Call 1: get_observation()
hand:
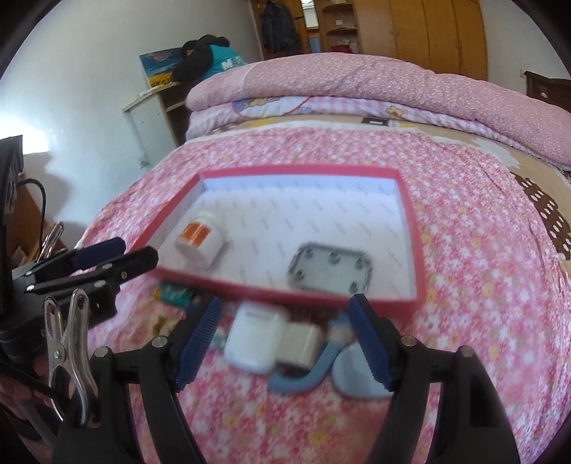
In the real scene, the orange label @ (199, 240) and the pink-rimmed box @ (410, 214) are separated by 193 mm, point to point.
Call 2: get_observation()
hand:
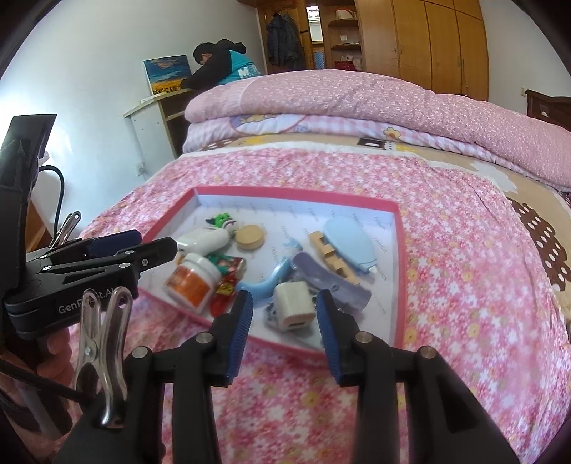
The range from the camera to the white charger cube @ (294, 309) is 149 mm.
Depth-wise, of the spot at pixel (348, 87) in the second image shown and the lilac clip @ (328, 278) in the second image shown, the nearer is the lilac clip @ (328, 278) in the second image shown.
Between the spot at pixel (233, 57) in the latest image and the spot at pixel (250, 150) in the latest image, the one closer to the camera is the spot at pixel (250, 150) in the latest image.
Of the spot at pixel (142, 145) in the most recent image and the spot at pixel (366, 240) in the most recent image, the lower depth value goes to the spot at pixel (366, 240) in the most recent image.
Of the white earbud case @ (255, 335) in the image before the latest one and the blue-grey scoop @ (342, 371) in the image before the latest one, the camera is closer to the blue-grey scoop.
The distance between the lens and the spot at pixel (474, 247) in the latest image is 201 mm.
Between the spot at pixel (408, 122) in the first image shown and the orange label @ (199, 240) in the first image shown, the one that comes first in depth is the orange label @ (199, 240) in the first image shown.
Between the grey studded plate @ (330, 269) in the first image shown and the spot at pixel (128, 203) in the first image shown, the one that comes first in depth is the grey studded plate @ (330, 269) in the first image shown.
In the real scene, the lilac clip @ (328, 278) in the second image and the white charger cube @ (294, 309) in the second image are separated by 44 mm, point to point.
